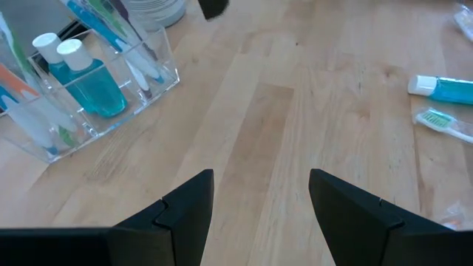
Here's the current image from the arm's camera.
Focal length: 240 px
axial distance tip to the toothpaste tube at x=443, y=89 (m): 0.179
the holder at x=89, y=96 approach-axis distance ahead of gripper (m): 0.145
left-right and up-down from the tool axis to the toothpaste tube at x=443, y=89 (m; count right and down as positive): (0.226, -0.013)
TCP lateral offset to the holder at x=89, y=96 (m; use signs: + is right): -0.163
